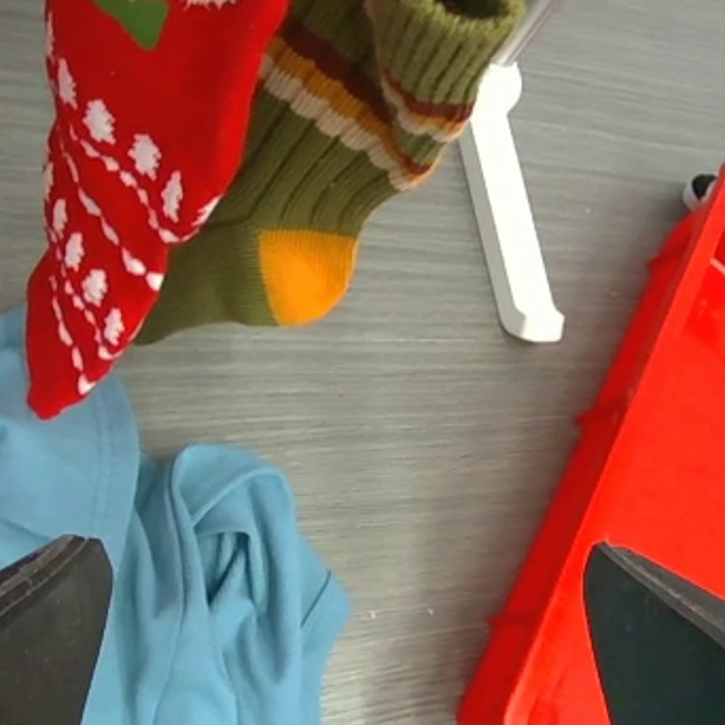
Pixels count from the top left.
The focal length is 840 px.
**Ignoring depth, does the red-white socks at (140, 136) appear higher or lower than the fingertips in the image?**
In the image, the red-white socks at (140, 136) appears higher than the fingertips.

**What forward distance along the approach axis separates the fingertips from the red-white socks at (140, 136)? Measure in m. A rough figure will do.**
0.11 m from the fingertips.

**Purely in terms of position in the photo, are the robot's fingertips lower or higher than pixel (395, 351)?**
The robot's fingertips are lower in the photo.

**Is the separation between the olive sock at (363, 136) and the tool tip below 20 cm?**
Yes

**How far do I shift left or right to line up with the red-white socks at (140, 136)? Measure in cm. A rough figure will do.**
Close to 5 cm left.

